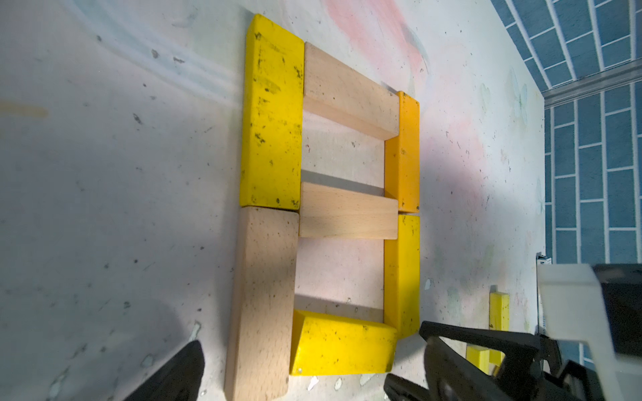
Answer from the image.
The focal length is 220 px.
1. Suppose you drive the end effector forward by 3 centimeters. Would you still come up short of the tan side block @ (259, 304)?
No.
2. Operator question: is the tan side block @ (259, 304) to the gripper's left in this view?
Yes.
